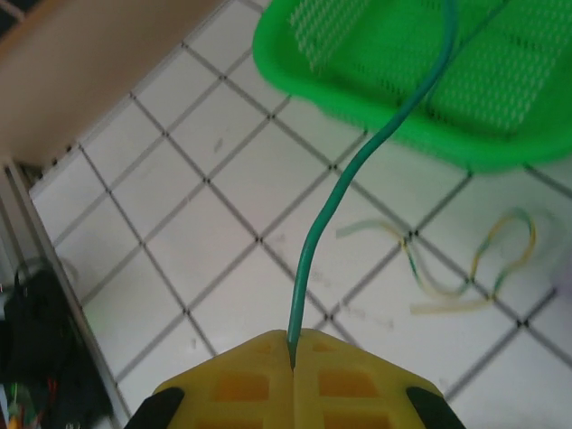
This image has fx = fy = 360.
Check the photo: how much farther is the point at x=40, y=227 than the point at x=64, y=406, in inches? roughly 5 inches
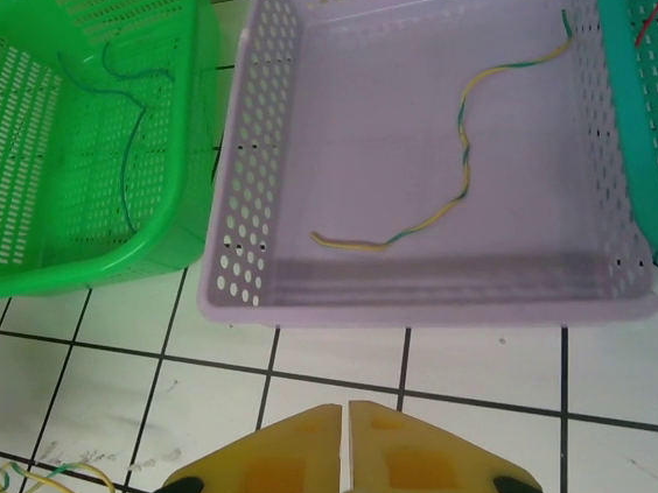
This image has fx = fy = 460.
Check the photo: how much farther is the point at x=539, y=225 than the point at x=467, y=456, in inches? roughly 10 inches
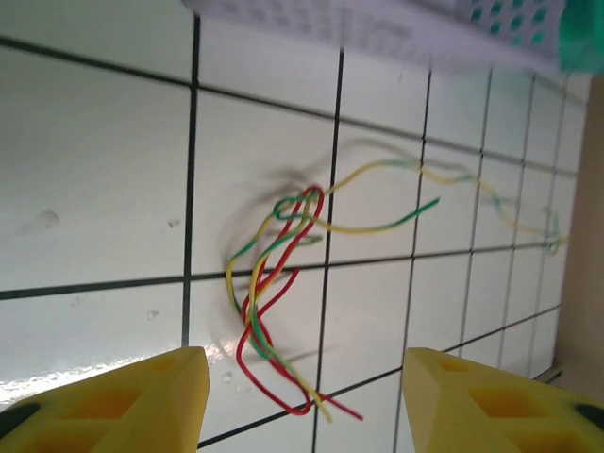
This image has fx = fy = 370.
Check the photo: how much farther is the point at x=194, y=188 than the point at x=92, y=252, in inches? roughly 1 inch
